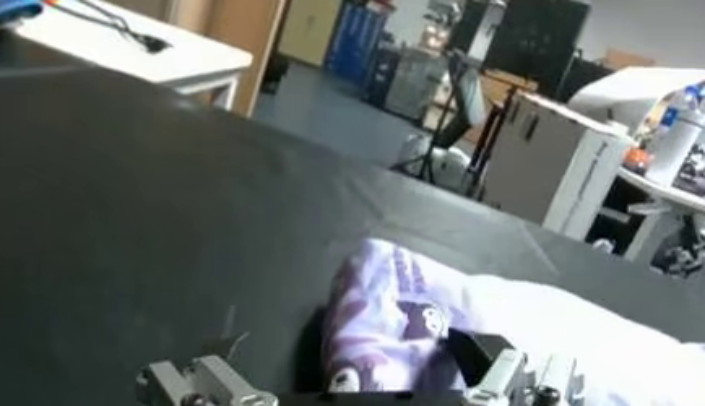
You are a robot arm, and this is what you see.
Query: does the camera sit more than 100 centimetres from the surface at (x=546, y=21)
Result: Yes.
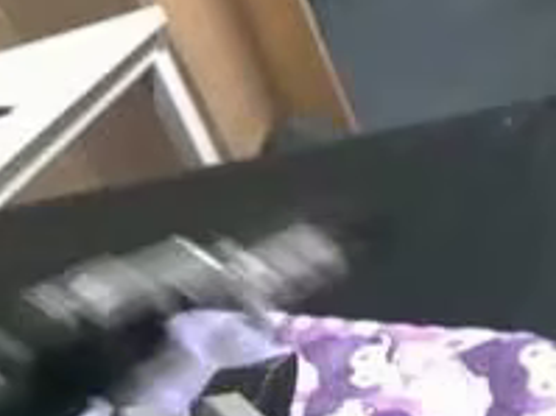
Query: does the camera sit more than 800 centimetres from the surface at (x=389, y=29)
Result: No.
